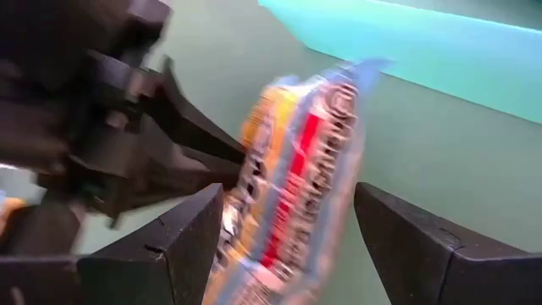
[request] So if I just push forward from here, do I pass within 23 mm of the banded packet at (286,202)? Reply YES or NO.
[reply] YES
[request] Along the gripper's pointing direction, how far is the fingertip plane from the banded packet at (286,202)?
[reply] 1.8 cm
